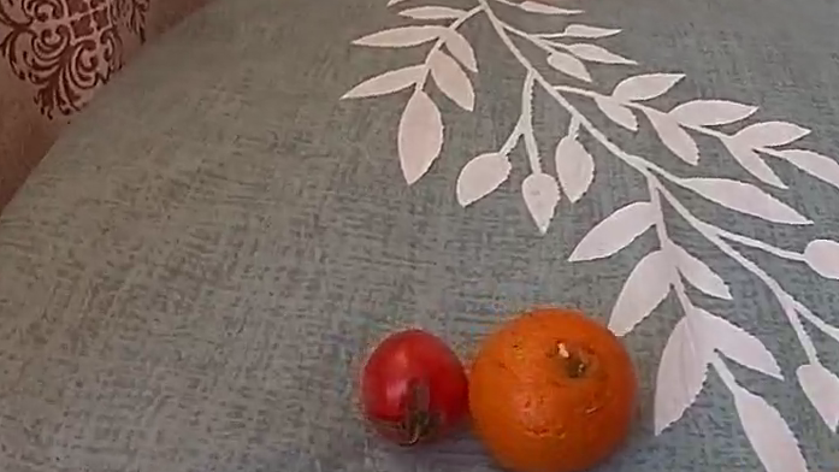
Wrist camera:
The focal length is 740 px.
If the image were rotated 90 degrees clockwise, would the orange at (553, 390) be above or below the tomato at (413, 387)?

below

If the image is given a quarter turn clockwise, would the orange at (553, 390) end up above or below the tomato at (413, 387)?

below

